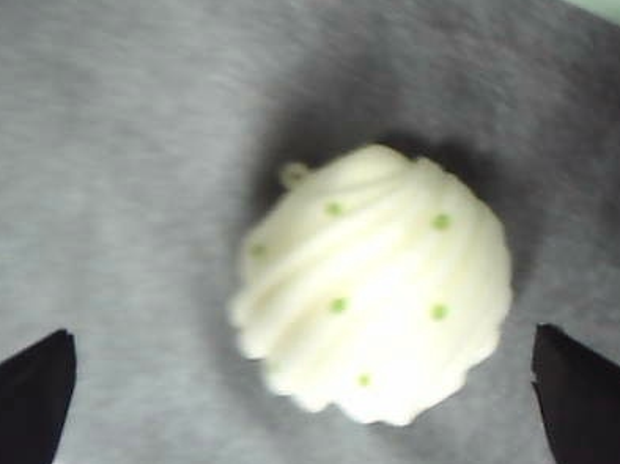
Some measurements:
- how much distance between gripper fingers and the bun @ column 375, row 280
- 2.1 cm
